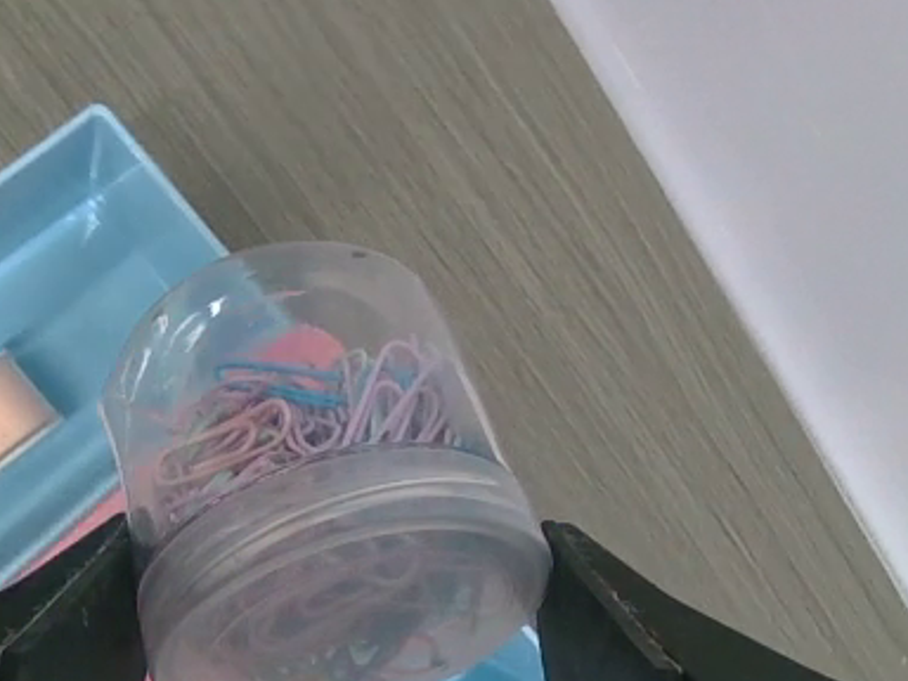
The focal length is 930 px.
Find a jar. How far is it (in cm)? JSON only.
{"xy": [339, 533], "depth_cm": 11.3}
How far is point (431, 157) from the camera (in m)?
0.34
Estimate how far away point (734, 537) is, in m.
0.39
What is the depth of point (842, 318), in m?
0.36
